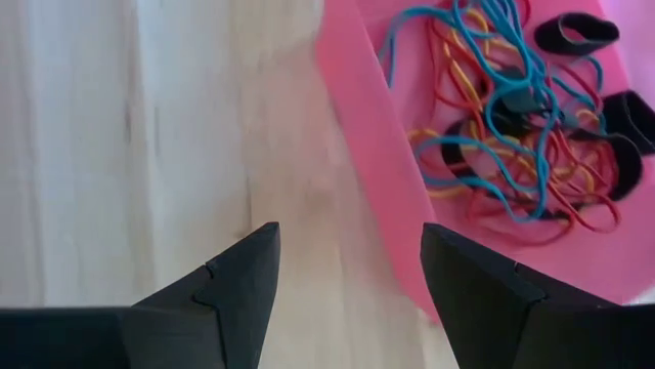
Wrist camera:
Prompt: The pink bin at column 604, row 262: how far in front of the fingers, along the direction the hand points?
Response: 10.1 centimetres

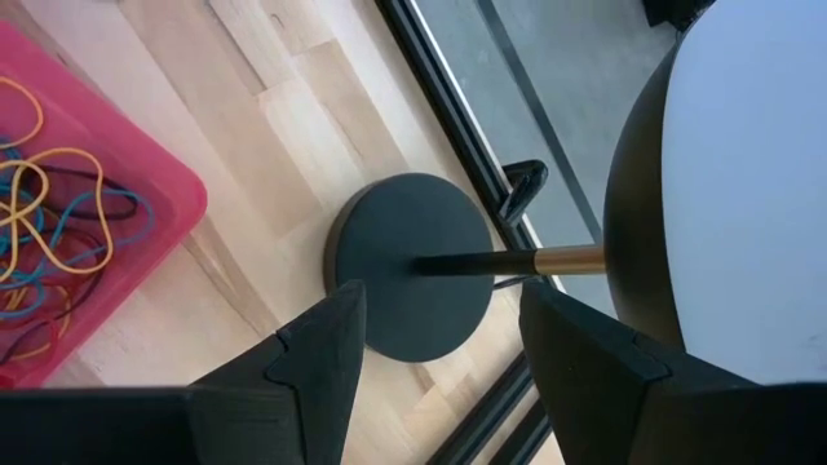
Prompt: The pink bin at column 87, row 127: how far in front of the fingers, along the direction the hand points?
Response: 16.0 centimetres

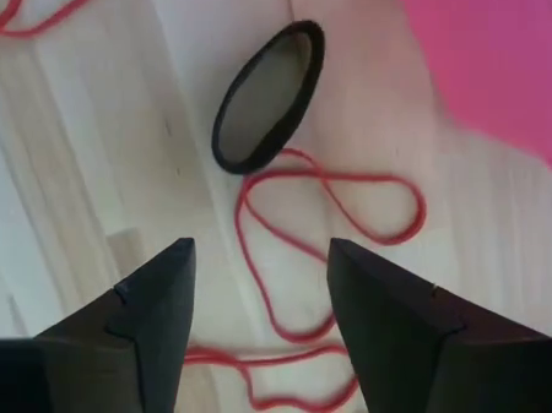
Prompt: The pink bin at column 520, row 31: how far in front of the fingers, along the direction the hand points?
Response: 0.6 centimetres

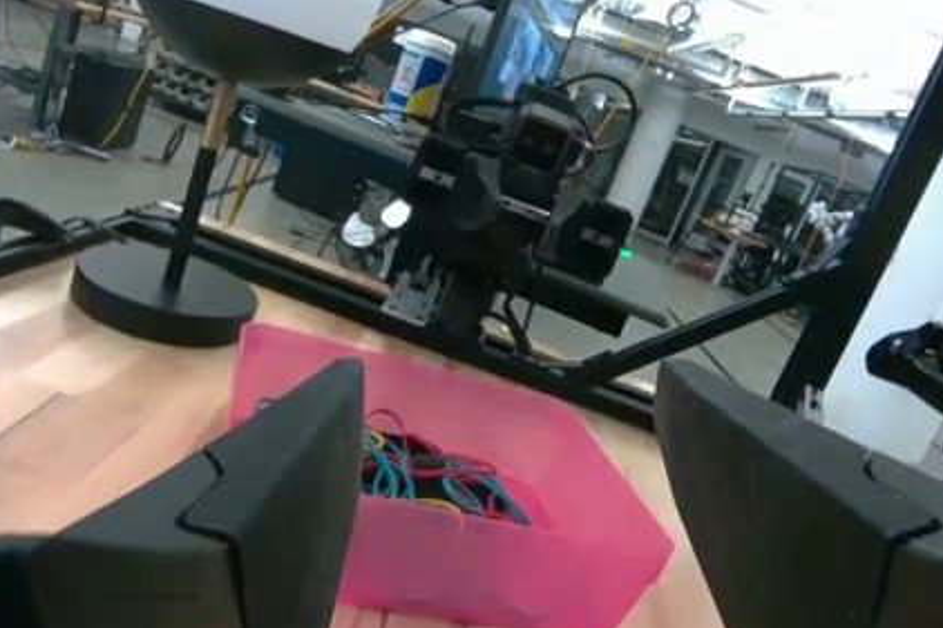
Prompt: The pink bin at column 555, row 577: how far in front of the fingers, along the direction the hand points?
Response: 21.5 centimetres

